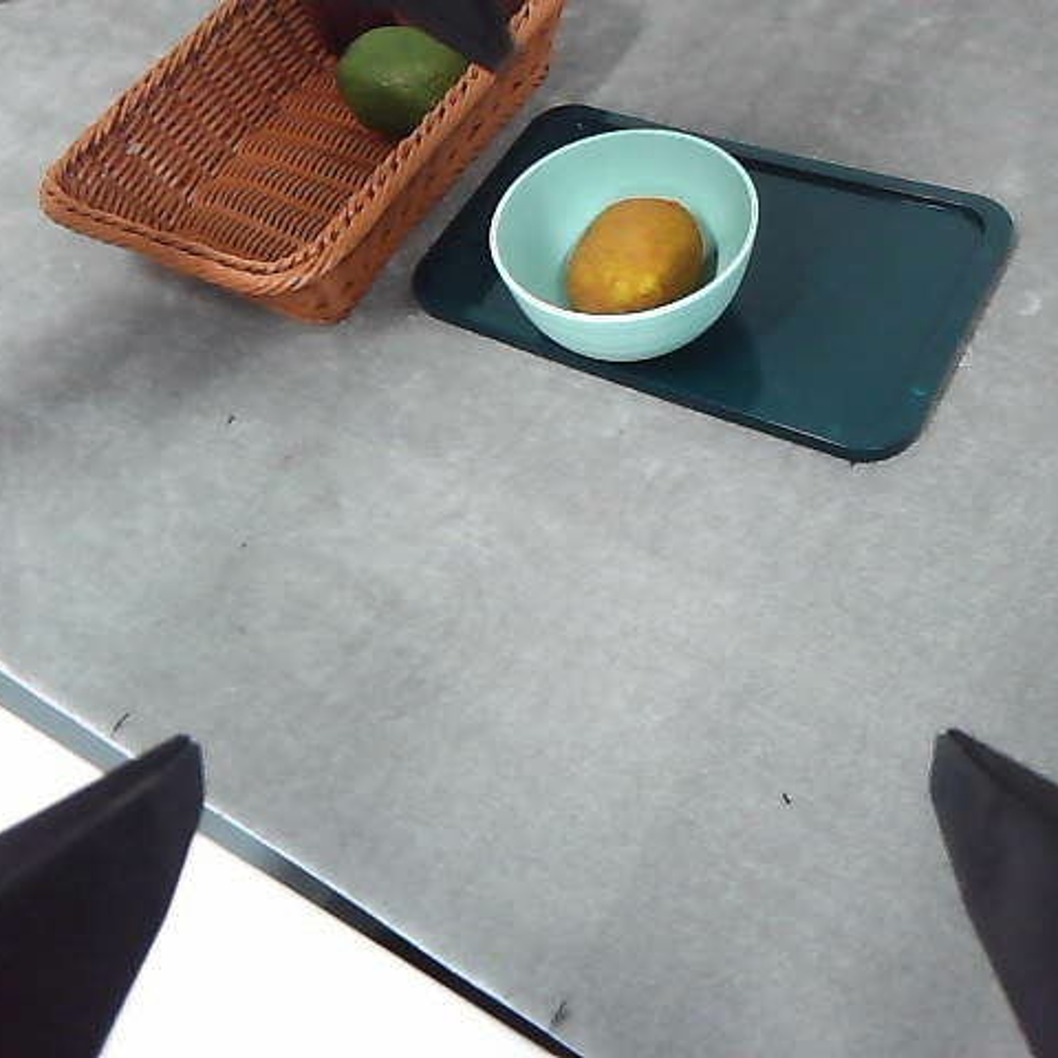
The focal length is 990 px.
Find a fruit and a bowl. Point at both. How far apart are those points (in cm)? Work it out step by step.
Fruit: pixel (640, 258), depth ≈ 44.1 cm
Bowl: pixel (545, 210), depth ≈ 47.1 cm
Difference across the image ≈ 5.3 cm
Depth difference = 47.1 - 44.1 = 3.0 cm
Distance = √(difference across the image² + depth difference²) = √(5.3² + 3.0²) = 6.1 cm
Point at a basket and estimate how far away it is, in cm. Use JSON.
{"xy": [232, 166], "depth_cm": 58.5}
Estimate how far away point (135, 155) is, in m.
0.55
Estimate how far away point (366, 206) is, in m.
0.47
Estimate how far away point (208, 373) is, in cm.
51.4
